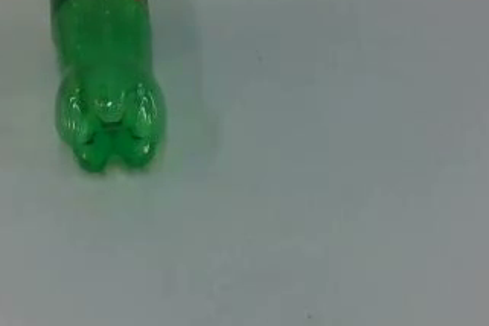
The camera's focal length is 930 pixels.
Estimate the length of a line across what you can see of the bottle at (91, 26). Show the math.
Physical size ≈ 5.8 cm
Edges: (52, 29), (149, 24)
Size in pixels = √((149 − 52)² + (29 − 24)²) = 97 px
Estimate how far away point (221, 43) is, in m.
0.595
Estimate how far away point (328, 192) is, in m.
0.510
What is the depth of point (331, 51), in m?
0.586
